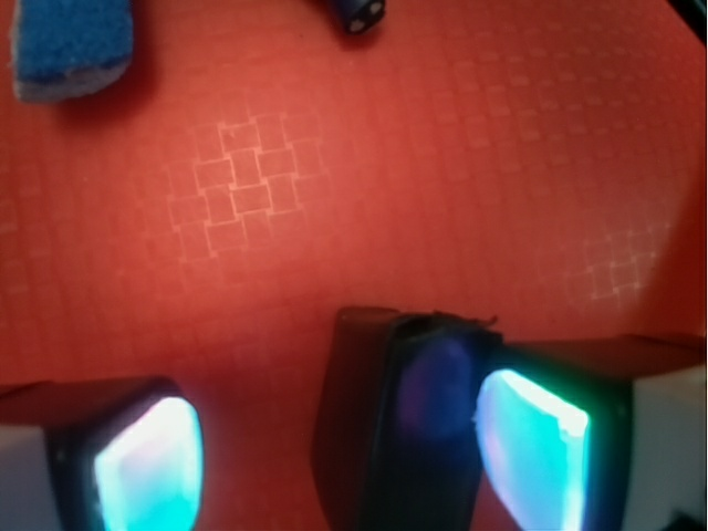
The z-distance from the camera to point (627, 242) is 11.2 centimeters.
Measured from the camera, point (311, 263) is 10.4 centimeters away.
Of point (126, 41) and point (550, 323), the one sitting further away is point (550, 323).
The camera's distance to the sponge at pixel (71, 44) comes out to 7.9 centimeters.
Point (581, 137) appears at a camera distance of 10.9 centimeters.
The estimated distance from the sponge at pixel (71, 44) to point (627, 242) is 16.7 centimeters.
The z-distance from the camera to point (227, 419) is 10.3 centimeters.
